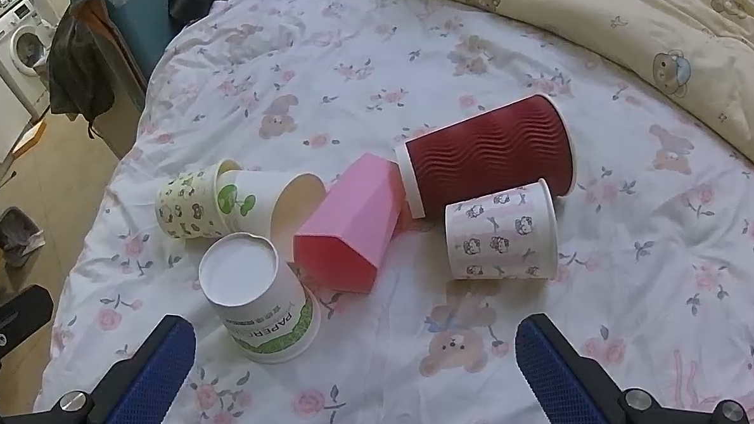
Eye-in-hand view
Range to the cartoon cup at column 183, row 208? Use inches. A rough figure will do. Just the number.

12

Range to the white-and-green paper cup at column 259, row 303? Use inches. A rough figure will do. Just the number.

8

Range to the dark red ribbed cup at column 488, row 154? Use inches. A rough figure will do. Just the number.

10

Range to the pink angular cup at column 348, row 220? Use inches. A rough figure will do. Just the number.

10

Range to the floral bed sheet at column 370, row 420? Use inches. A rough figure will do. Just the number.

9

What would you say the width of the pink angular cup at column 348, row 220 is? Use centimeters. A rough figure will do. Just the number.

6

